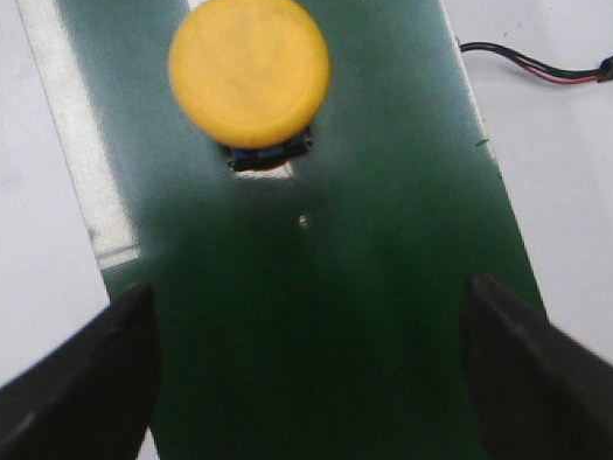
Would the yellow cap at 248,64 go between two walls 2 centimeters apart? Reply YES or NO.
NO
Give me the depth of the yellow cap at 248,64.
5.5 inches
